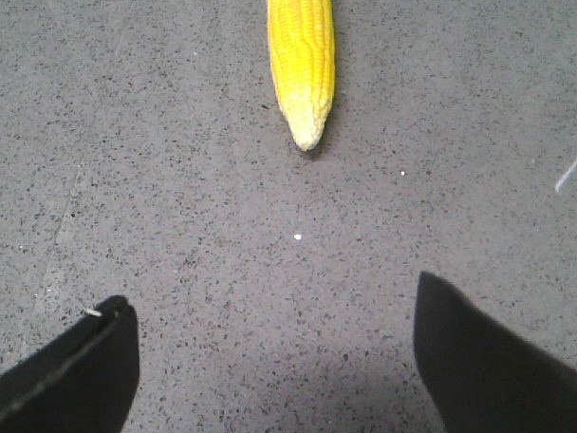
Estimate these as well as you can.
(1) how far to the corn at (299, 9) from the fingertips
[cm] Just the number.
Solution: 28.1
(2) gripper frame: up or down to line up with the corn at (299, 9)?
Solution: up
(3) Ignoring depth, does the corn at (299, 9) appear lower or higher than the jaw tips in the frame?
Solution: higher
